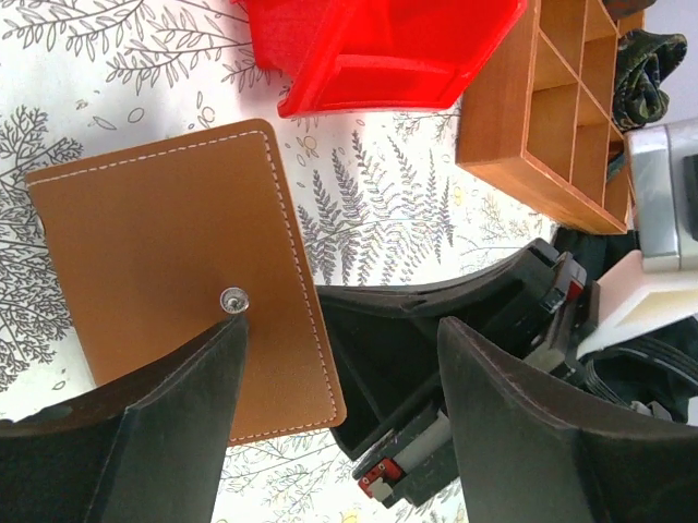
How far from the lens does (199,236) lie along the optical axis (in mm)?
141

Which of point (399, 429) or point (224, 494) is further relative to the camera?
point (224, 494)

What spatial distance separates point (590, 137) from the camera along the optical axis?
1.394 ft

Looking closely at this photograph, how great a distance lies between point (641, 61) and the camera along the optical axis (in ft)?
1.415

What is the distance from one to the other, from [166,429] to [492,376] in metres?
0.064

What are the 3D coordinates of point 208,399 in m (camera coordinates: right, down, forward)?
(-0.033, 0.032, 0.109)

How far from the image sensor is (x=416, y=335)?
16.8 centimetres

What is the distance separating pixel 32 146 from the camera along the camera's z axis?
5.95 inches

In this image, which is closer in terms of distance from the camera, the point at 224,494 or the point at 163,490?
the point at 163,490

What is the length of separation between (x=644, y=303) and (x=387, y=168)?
17.6cm

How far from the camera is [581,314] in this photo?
145 millimetres

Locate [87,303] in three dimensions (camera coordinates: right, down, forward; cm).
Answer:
(-8.1, 1.3, 14.5)

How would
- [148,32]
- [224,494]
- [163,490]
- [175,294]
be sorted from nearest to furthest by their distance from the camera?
[163,490], [175,294], [148,32], [224,494]

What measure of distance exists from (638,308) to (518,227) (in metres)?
0.295

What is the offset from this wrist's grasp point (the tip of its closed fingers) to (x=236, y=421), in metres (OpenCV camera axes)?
(-0.035, 0.032, 0.004)

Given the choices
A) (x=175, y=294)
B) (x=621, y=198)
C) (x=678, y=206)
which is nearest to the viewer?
(x=678, y=206)

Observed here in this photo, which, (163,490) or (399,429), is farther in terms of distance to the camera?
(399,429)

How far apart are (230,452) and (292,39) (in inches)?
7.01

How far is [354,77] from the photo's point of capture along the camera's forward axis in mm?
198

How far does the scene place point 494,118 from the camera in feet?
1.036

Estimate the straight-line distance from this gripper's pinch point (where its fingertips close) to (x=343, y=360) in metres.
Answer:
0.040

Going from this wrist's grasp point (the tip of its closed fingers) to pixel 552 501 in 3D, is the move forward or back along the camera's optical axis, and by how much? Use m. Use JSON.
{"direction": "back", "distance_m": 0.082}

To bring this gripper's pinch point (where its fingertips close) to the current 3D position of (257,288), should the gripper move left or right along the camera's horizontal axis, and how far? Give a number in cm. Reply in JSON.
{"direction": "left", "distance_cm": 2.7}

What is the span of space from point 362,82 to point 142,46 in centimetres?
8.8

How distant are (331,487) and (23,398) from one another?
164mm

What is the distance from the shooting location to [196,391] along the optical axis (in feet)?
0.332

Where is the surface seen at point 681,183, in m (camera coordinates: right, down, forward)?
(0.086, -0.020, 0.120)
